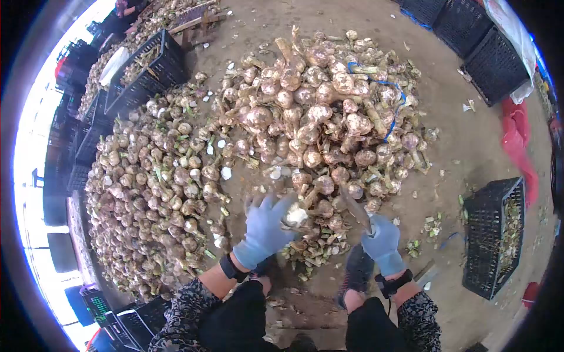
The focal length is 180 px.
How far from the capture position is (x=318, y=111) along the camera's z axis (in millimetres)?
381

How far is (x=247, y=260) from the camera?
0.298m

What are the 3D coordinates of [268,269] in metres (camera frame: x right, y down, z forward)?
(-0.072, 0.320, 0.540)

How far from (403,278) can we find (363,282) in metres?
0.177

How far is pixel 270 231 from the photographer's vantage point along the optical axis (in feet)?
1.039

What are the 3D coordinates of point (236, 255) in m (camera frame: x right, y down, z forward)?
(-0.102, 0.154, 0.305)

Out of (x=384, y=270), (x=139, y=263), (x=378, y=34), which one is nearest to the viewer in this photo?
(x=384, y=270)

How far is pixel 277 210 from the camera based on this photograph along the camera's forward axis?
0.330m

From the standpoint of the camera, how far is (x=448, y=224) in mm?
505

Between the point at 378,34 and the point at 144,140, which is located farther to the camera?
the point at 378,34

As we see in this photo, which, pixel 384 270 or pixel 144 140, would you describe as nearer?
pixel 384 270

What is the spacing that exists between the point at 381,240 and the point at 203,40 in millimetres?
1184

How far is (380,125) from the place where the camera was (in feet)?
1.283

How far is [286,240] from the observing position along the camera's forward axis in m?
0.327

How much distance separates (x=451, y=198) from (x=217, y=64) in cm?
117.5

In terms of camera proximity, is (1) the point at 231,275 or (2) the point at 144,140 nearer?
(1) the point at 231,275

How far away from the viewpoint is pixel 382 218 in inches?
13.40

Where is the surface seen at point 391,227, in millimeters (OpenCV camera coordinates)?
(211, 113, 326)

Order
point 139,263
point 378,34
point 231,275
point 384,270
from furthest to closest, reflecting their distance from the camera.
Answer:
point 378,34, point 139,263, point 384,270, point 231,275

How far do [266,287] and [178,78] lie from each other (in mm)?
956

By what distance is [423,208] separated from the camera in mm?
521

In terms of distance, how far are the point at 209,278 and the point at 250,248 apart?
11.0 cm

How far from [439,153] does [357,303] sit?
627 millimetres
